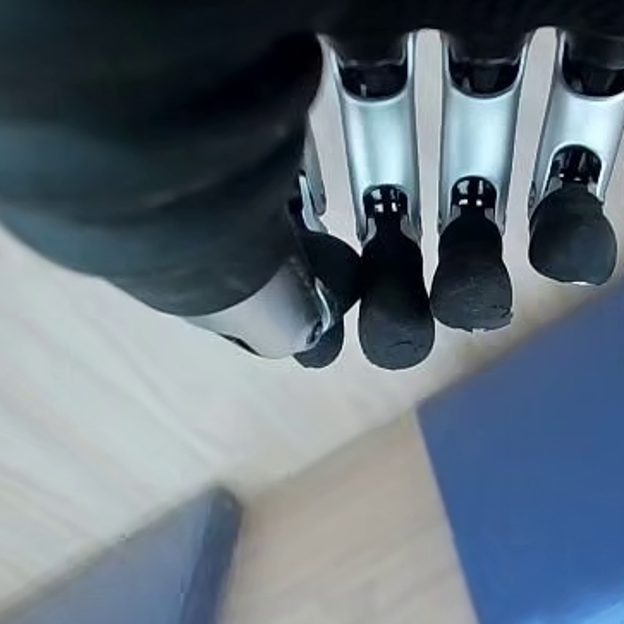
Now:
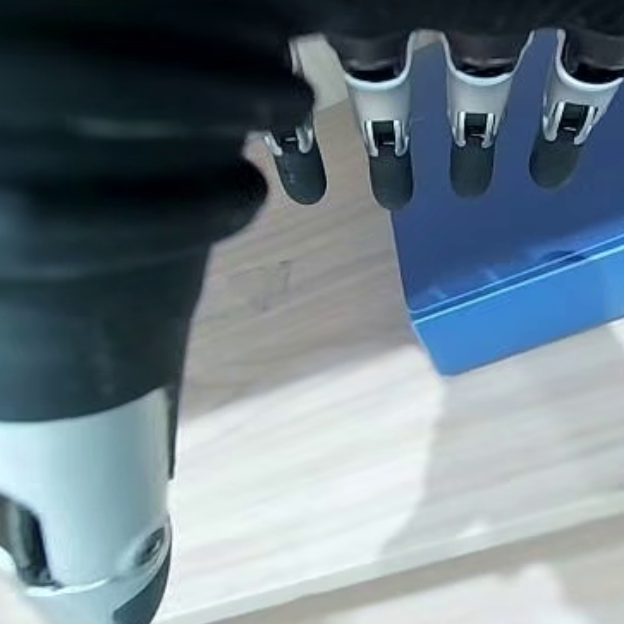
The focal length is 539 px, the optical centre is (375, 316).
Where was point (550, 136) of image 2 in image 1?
on the gripper
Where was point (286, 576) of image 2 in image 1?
out of view
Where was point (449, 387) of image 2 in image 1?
out of view
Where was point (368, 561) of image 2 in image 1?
out of view
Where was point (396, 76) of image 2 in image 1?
on the gripper
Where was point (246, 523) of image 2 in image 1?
out of view
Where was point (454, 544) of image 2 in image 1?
out of view
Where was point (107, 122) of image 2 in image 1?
on the gripper
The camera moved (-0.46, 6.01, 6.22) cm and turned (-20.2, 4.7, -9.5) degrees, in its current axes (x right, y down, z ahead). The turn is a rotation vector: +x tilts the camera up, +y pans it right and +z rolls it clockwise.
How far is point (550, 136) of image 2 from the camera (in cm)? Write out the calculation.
Match in image 1: it moves with the camera, so can't triangulate
Depth ≈ 14.7 cm
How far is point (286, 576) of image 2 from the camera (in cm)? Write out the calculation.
Match in image 1: out of view, so can't triangulate
Depth ≈ 22.7 cm
